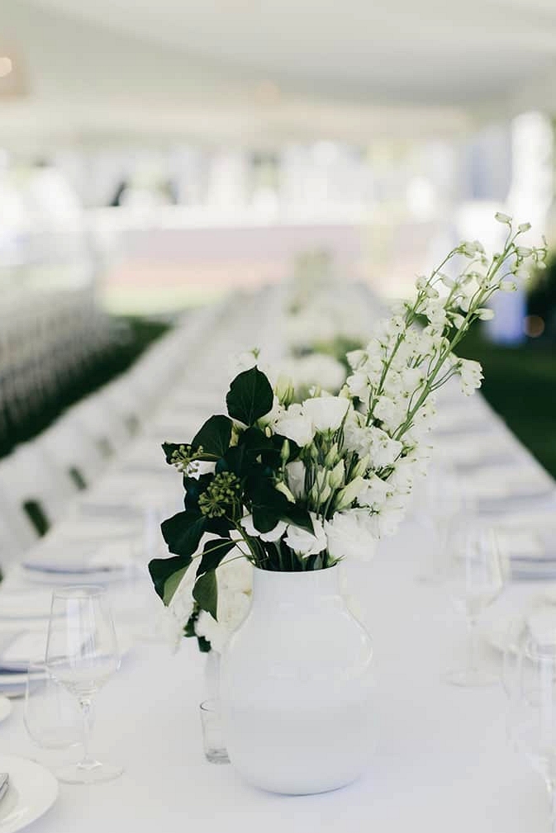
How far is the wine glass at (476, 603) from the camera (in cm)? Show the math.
Edges: (488, 526), (469, 686)
True size ≈ 22.8 cm
Apparent size = √((488 − 469)² + (686 − 526)²) = 161 px
Focal length ≈ 1240 px
Distance = focal length × true size ÷ apparent size = 1240 × 22.8 ÷ 161 = 175.6 cm
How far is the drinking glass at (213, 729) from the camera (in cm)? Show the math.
Edges: (203, 701), (219, 764)
True size ≈ 7.7 cm
Apparent size = √((219 − 203)² + (764 − 701)²) = 65 px
Distance = focal length × true size ÷ apparent size = 1240 × 7.7 ÷ 65 = 146.9 cm
